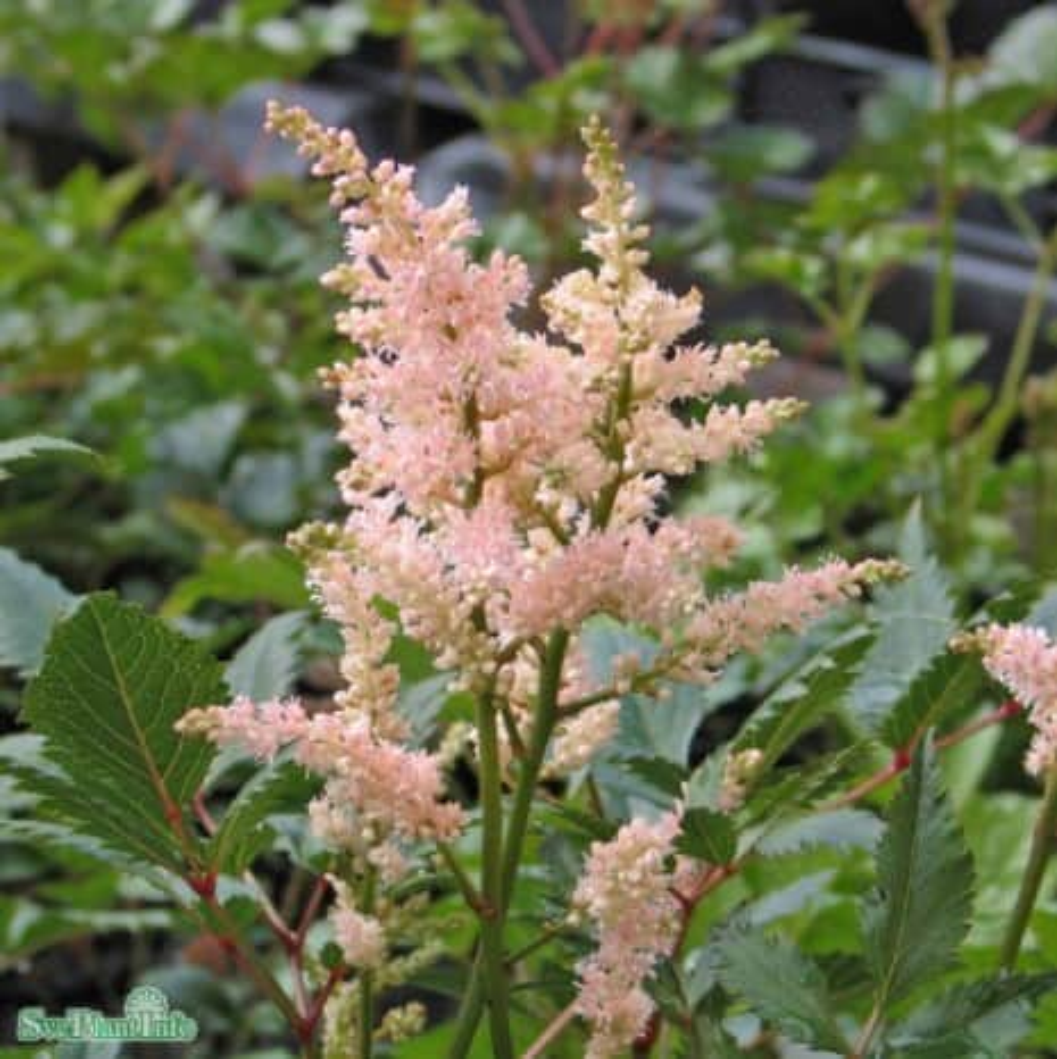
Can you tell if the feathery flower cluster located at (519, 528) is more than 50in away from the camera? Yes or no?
No.
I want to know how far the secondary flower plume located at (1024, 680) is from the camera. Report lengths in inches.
Approx. 22.2in.
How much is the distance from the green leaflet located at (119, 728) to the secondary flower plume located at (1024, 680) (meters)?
Approx. 0.179m.
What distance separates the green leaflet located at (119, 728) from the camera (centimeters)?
Approx. 56.5cm.
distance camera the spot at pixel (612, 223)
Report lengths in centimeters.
Approx. 55.2cm.
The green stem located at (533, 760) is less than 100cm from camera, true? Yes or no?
Yes.
